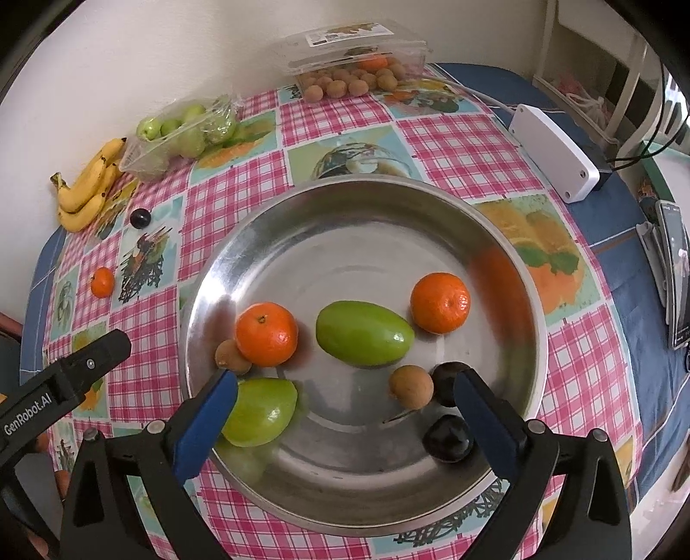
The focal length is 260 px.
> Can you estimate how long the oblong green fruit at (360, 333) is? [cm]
5.6
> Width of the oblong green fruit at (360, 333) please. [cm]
3.6
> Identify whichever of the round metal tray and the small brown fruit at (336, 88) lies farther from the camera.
small brown fruit
